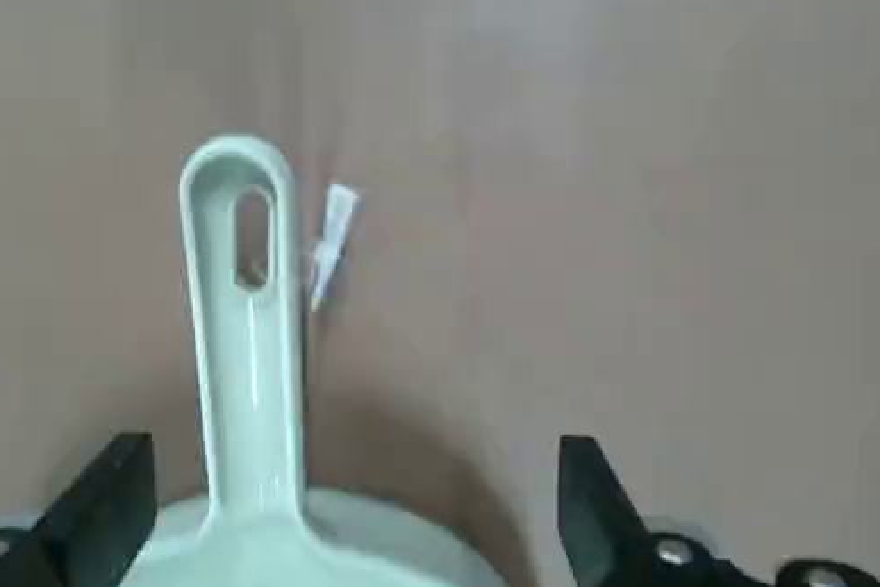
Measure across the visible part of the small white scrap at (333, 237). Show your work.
Physical span: about 5.2 cm
Opposite edges: (317, 310), (346, 185)
Span in the image = sqrt((346 - 317)^2 + (310 - 185)^2) = 128 px
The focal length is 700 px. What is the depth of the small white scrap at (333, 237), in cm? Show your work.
Depth = focal length * physical span / span in the image = 700 * 5.2 / 128 = 28.4 cm
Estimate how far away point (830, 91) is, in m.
0.274
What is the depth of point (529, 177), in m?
0.279
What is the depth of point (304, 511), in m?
0.253
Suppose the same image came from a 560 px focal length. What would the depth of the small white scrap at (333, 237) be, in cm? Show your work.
Depth = focal length * physical span / span in the image = 560 * 5.2 / 128 = 22.8 cm
